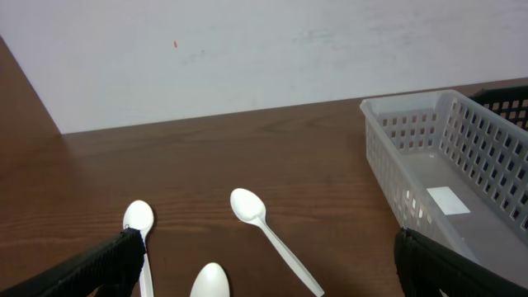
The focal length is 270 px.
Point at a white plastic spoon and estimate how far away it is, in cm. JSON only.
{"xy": [211, 284], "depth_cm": 25.4}
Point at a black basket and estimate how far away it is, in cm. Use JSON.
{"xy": [505, 101], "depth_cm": 35.2}
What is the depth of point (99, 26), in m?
0.512
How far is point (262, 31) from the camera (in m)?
0.510
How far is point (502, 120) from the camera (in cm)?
26.5
